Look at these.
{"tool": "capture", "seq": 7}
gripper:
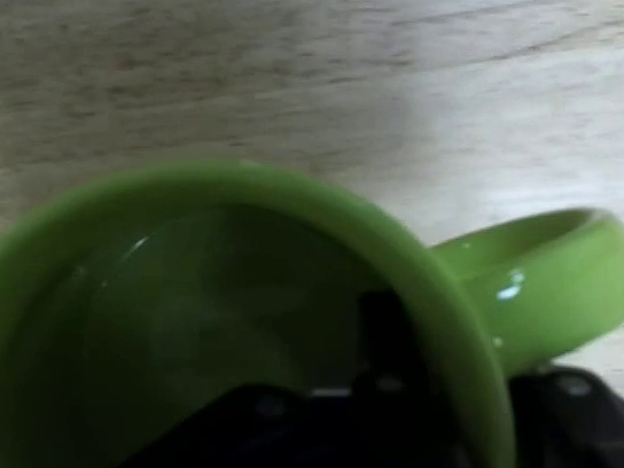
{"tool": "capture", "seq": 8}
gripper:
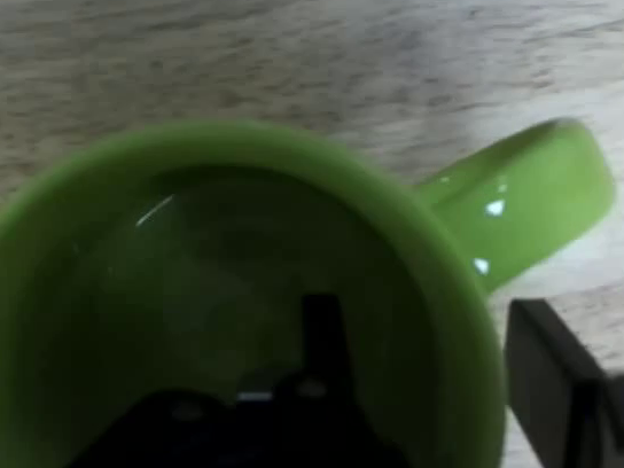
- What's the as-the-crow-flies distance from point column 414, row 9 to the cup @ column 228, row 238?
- 2.9 in
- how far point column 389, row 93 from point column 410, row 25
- 0.7 in
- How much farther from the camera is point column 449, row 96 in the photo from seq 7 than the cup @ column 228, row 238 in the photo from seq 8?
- 1.3 in
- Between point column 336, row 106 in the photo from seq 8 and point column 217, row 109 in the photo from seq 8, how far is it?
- 1.2 in
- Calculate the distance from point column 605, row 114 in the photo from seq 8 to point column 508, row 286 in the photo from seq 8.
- 2.0 in
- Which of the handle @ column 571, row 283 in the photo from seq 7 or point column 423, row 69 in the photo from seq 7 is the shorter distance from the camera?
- the handle @ column 571, row 283 in the photo from seq 7
